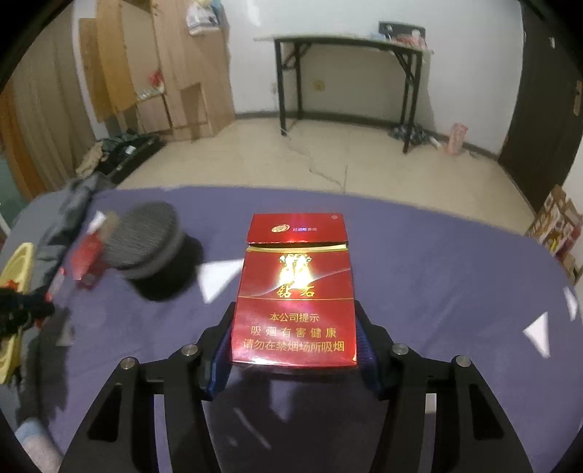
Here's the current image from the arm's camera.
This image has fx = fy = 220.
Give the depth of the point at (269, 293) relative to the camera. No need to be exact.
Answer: The camera is 107 mm from the point at (269, 293).
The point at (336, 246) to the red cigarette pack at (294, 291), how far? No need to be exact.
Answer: The distance is about 34 mm.
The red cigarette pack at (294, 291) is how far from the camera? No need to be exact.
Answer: Roughly 107 mm.
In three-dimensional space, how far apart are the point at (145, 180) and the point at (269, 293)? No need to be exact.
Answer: Looks like 1398 mm.
